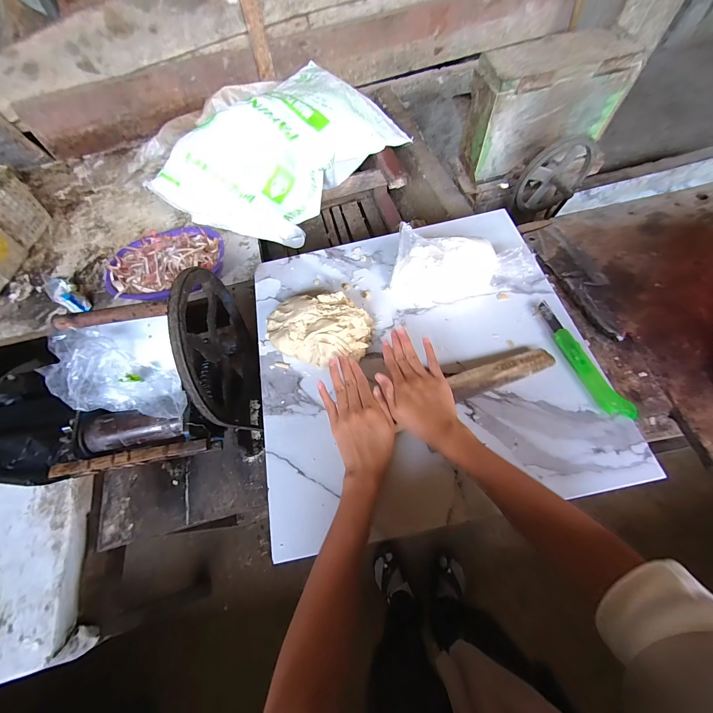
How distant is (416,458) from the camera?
0.421 metres

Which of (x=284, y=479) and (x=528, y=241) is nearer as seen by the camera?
(x=284, y=479)

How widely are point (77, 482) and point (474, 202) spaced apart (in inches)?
47.96

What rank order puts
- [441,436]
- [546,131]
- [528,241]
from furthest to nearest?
[546,131] > [528,241] > [441,436]

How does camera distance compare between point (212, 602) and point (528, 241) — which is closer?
point (528, 241)

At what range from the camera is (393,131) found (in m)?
0.958

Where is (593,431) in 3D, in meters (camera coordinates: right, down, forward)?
(0.314, 0.099, 0.419)

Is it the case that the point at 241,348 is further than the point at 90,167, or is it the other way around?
the point at 90,167

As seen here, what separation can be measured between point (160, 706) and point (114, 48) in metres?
1.998

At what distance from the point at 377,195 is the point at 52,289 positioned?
0.993 m

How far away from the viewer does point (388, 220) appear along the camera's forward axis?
1.086m

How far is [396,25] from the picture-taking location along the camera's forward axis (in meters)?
1.171

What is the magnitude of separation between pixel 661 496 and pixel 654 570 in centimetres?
122.1

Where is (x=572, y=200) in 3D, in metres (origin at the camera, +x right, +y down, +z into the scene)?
(1.042, -0.754, 1.523)

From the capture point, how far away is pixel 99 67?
3.377ft

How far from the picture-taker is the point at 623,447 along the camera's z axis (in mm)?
407

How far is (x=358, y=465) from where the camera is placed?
0.377 meters

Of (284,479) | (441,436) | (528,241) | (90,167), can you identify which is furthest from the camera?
(90,167)

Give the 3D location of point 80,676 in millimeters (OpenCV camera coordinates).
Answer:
(-723, 839, 827)

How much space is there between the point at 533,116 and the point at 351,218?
2.010 feet

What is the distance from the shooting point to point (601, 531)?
296 mm

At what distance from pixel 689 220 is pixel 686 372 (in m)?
0.319

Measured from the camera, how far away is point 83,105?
1097 millimetres
